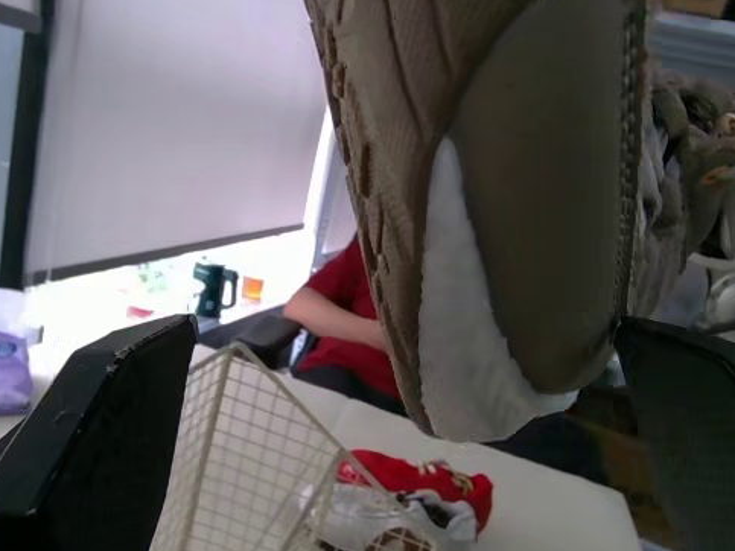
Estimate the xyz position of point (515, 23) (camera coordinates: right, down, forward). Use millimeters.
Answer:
(17, -29, 70)

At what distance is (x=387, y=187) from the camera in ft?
0.262

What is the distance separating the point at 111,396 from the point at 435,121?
0.167 feet

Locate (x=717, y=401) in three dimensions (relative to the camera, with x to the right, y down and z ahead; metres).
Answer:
(0.043, 0.016, 0.075)

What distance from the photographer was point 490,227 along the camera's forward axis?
80 mm

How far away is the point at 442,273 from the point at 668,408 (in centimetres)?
3.7

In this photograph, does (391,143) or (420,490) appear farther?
(420,490)

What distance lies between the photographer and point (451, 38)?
0.231 ft

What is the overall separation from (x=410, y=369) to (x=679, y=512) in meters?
0.042

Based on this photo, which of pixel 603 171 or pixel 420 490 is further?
pixel 420 490

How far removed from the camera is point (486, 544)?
607 mm

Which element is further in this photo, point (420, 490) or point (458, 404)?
point (420, 490)

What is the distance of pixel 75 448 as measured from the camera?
2.38 inches

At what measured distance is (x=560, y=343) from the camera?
0.299 ft

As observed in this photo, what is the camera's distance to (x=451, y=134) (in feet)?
0.246

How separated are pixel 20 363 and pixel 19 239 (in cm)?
49.1

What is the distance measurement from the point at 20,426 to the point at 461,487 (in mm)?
588

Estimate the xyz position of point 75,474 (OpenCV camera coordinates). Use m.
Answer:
(-0.030, 0.021, 0.060)

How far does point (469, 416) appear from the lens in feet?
0.315

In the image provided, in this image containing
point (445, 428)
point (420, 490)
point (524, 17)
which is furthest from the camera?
point (420, 490)

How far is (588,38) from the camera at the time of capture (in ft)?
0.241

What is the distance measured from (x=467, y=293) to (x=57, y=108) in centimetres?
109.2

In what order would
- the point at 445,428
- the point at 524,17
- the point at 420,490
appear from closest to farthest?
the point at 524,17 → the point at 445,428 → the point at 420,490
